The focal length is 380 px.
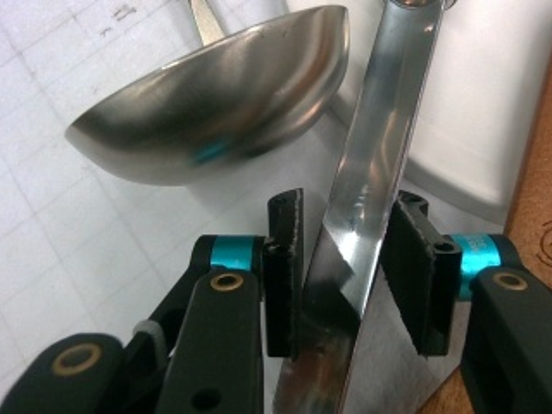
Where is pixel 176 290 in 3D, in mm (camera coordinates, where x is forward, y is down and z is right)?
(73, 16, -19)

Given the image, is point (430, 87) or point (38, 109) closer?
point (430, 87)

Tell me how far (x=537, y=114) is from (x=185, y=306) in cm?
9.6

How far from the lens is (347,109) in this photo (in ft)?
0.365

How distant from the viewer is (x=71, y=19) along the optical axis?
146 millimetres

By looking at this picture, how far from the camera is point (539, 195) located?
85 mm

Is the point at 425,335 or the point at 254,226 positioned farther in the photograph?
the point at 254,226

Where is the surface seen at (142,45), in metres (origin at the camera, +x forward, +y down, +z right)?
(0.138, -0.058, -0.048)

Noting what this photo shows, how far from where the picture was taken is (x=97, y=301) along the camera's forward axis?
0.391 ft

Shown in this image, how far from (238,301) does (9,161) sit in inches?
4.62

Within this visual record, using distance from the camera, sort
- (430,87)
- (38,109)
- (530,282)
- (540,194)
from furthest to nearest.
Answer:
(38,109), (430,87), (540,194), (530,282)

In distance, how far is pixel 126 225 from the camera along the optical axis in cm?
12.3

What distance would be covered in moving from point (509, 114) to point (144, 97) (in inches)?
3.68

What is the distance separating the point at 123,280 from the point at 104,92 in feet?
0.218

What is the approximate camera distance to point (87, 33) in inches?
5.64

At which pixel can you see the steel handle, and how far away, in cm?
(366, 173), 8.3 cm

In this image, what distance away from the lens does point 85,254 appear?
123mm

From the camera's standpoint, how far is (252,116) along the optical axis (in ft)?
0.237
